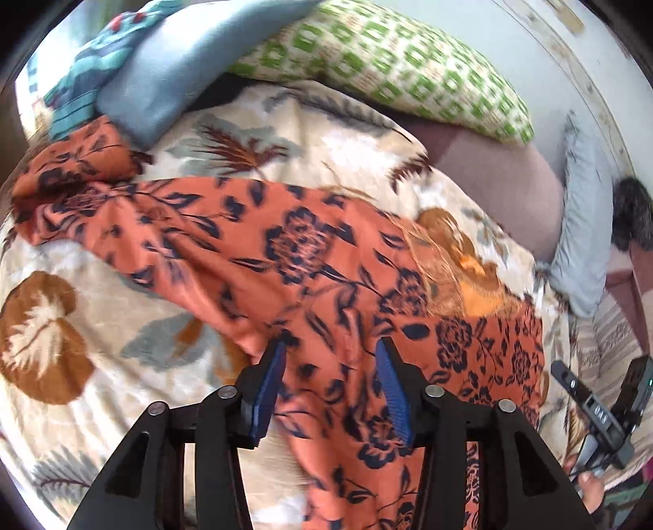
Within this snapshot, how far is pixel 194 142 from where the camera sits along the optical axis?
0.249 m

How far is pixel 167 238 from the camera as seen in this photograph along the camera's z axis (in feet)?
0.528

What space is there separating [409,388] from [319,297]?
0.470 ft

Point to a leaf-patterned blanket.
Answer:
[102,310]

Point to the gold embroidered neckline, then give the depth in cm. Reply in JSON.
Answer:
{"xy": [461, 277], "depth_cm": 31.7}

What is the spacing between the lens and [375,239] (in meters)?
0.264

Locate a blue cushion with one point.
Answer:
[176, 69]

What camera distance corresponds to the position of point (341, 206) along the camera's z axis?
260 millimetres

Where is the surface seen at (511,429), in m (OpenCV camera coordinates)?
(0.055, 0.045, 0.050)

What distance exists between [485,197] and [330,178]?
1.206 feet

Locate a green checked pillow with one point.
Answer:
[392, 61]

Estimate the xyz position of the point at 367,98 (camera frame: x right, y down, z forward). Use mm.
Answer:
(63, -294, 332)

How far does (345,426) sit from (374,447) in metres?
0.036

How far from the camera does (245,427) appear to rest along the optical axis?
6.4 centimetres

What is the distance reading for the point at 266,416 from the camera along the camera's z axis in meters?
0.074

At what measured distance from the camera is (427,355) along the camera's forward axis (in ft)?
0.794

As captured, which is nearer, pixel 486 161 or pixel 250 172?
pixel 250 172

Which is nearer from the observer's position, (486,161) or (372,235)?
(372,235)

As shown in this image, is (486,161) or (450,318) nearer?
(450,318)

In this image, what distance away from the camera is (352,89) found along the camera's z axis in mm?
310

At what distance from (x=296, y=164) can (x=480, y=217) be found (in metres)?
0.416
